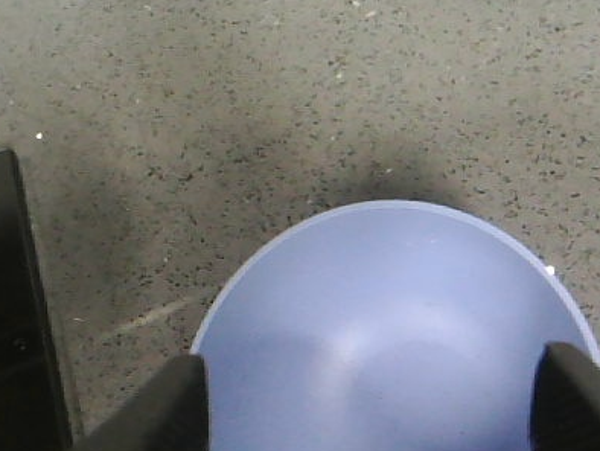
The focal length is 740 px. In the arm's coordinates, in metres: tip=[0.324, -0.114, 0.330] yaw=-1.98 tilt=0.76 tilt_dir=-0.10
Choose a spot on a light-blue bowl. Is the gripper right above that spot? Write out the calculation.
Light-blue bowl: at (372, 346)
Where the gripper would land: (516, 445)
Error right in the image ≈ -0.057 m
Error up in the image ≈ 0.042 m
Image right, in the arm's axes = (cos(yaw), sin(yaw)) = (cos(-1.98), sin(-1.98)) = (-0.398, -0.917)
Image up, in the arm's axes = (-sin(yaw), cos(yaw)) = (0.917, -0.398)
Move = error right · image right + error up · image up = -0.057 · (-0.398, -0.917) + 0.042 · (0.917, -0.398) = (0.061, 0.036) m
Goal = tip + move = (0.324, -0.114) + (0.061, 0.036) = (0.385, -0.078) m
Distance to move = √(0.061² + 0.036²) = 0.071 m
Lined up (within 0.02 m)? 0.071 ≥ 0.02, so no
